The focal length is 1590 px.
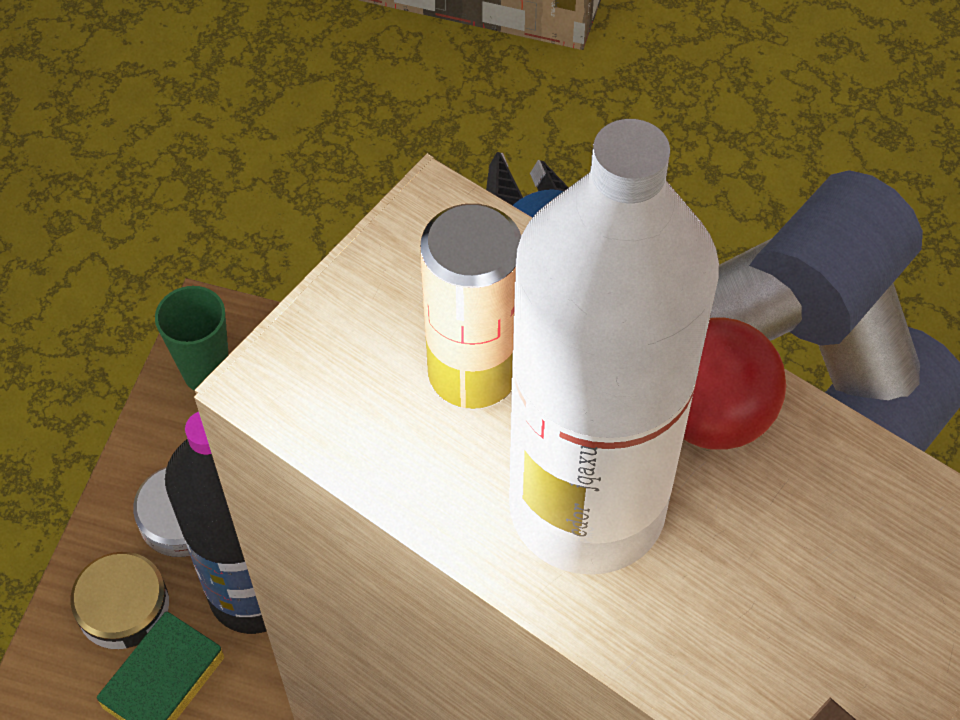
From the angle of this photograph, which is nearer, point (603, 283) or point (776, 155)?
point (603, 283)

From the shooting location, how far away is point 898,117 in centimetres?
296.8

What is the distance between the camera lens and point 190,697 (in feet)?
4.66

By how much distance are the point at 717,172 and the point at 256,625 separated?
5.552ft

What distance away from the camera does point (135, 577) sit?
145.3cm

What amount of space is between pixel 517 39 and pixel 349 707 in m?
2.04

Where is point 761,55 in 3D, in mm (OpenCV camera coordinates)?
(539, -583, 3049)

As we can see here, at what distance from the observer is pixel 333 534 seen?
0.95m

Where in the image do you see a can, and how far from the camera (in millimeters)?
(118, 599), 1442 millimeters

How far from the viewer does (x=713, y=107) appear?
2982 mm

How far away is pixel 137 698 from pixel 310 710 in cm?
17.0

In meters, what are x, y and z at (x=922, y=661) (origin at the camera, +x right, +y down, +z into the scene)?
(0.234, 0.159, 0.840)

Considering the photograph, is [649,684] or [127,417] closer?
[649,684]

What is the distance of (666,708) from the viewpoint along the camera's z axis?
2.715 feet

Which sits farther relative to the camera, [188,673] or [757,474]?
[188,673]

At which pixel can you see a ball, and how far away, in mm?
(735,387), 850 mm

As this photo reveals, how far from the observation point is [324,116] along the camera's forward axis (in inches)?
117.04

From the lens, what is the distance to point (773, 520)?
88.4cm

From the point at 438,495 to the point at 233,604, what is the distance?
0.56 m
